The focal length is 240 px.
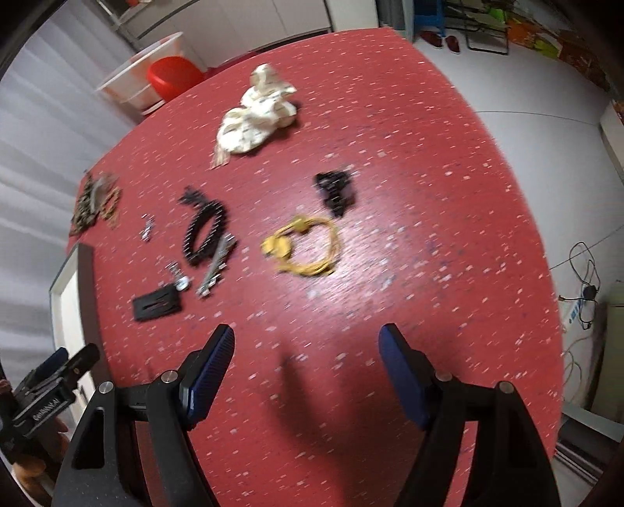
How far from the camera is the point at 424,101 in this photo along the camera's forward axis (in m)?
0.189

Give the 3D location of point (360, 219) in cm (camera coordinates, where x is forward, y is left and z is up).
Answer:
(18.3, -4.3, 3.7)

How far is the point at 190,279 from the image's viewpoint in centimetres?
21.4

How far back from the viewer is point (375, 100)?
203 mm

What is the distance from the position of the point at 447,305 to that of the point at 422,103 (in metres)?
0.207

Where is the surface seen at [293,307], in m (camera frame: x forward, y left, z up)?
(0.183, 0.009, -0.031)

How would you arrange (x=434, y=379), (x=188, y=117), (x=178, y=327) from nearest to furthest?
1. (x=434, y=379)
2. (x=178, y=327)
3. (x=188, y=117)

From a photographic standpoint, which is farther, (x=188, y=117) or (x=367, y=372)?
(x=188, y=117)

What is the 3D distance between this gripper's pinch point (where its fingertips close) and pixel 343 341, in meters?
0.051

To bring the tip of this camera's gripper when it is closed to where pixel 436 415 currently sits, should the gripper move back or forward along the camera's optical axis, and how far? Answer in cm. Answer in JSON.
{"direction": "back", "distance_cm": 7.5}

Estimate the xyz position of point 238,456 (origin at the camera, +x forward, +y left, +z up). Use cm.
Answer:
(16.8, 6.3, -18.0)

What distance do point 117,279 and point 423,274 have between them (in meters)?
0.353

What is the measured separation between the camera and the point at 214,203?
0.213 meters

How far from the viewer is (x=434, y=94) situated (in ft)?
0.616

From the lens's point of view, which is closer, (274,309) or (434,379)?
(434,379)

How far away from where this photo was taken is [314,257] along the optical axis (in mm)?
186

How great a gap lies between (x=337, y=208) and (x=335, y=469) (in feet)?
0.720

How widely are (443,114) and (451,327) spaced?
0.681 feet

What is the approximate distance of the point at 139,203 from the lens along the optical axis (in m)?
0.265

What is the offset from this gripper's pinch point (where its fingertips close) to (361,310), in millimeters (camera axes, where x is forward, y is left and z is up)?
(40, -40, 4)

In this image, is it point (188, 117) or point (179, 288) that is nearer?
point (179, 288)

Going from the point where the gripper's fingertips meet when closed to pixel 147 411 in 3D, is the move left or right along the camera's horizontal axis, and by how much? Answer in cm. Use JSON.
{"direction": "left", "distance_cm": 5.1}

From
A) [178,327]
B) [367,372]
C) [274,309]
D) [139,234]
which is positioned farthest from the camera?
[139,234]

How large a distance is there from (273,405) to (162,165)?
320 millimetres

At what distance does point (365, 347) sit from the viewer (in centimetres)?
16.4

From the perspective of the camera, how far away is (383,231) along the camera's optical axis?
0.578 feet

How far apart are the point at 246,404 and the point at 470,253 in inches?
8.73
